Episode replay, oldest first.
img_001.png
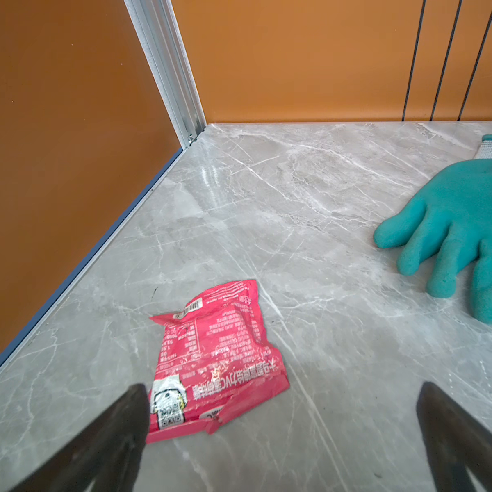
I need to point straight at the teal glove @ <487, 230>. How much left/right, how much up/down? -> Correction is 15.4 cm to the right and 0.2 cm up.
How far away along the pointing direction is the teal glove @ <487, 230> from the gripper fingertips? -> 12.4 cm.
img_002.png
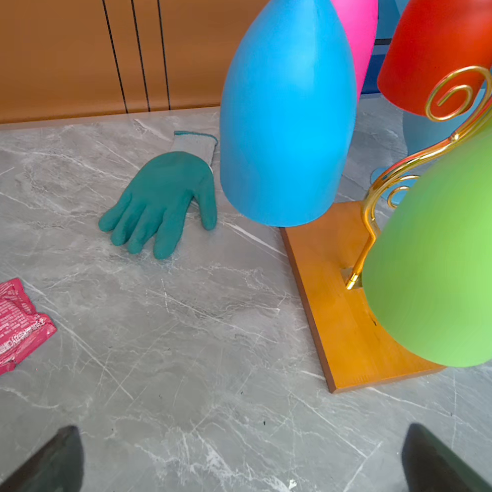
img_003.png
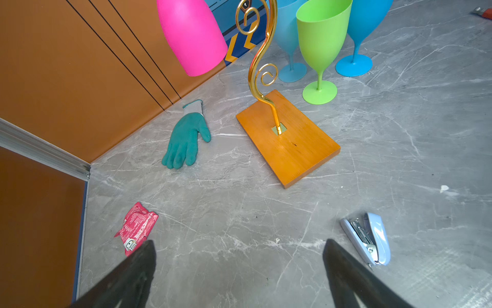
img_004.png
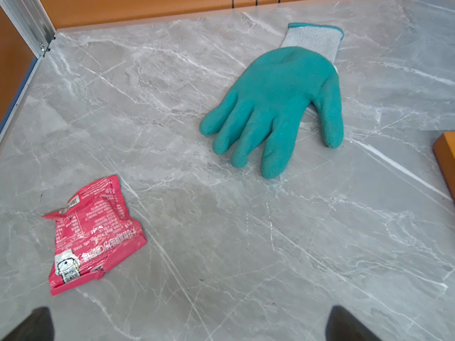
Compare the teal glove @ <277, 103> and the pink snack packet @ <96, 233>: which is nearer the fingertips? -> The pink snack packet, it's closer.
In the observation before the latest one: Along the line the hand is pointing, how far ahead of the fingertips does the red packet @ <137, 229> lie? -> Something like 20.2 cm.
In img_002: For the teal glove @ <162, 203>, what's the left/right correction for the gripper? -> Roughly 9.9 cm to the left for the teal glove @ <162, 203>.
